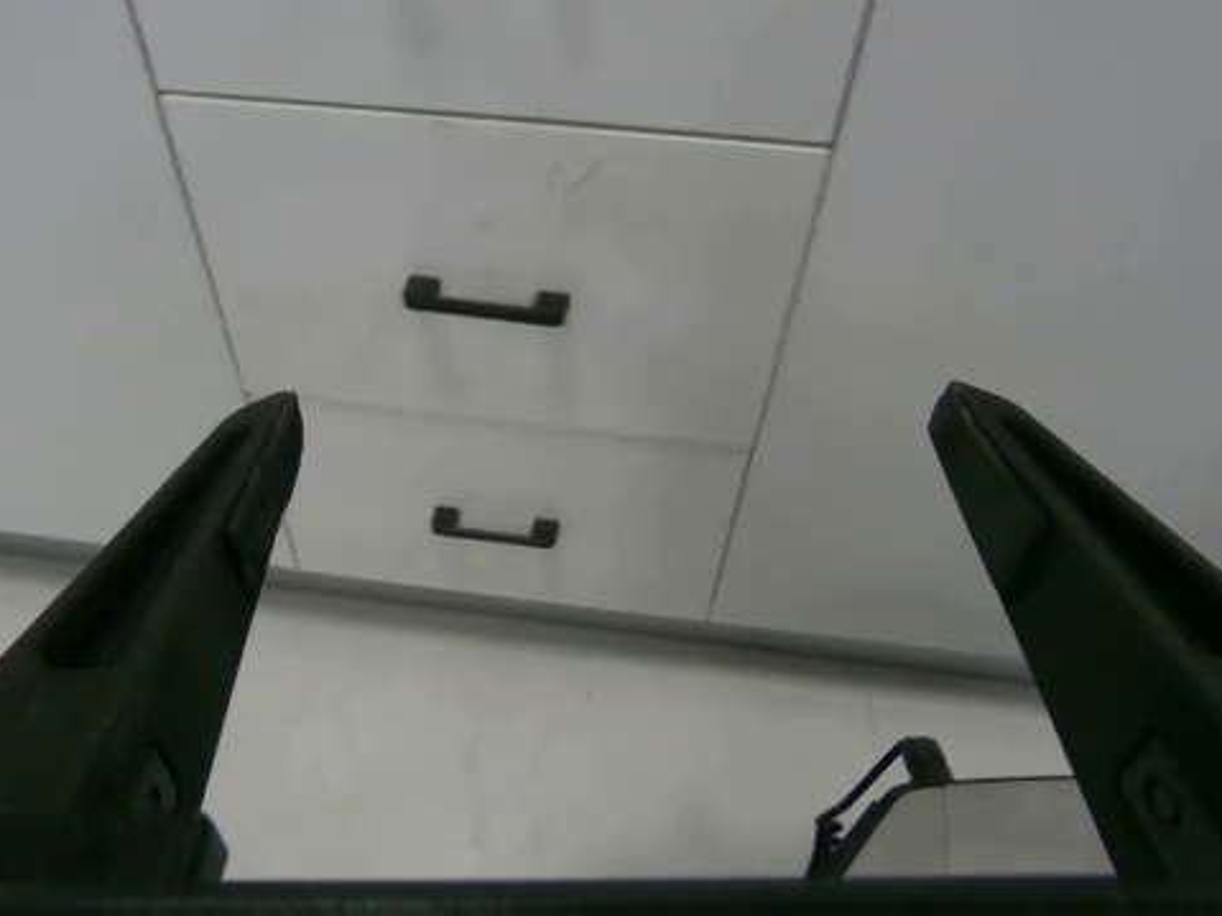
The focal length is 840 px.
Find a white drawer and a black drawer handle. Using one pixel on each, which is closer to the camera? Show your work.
White drawer: at (723, 65), depth ≈ 41.4 cm
Black drawer handle: at (422, 292), depth ≈ 51.0 cm
Depths: 41.4 < 51.0
Closer to the camera: white drawer
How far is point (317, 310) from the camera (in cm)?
54.0
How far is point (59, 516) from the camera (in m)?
0.71
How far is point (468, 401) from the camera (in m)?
0.58
